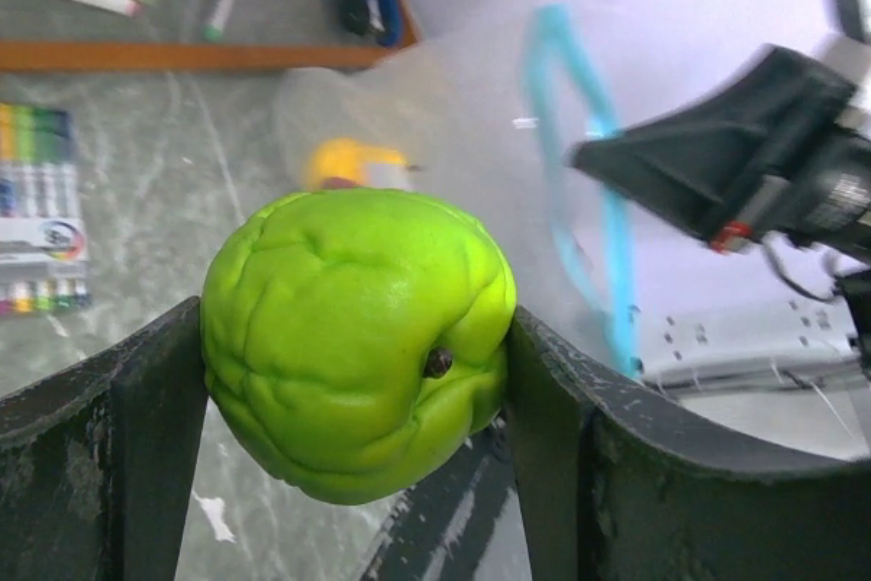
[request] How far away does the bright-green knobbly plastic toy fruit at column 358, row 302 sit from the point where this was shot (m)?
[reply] 0.107
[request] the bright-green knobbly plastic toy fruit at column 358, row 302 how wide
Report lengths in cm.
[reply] 5.9
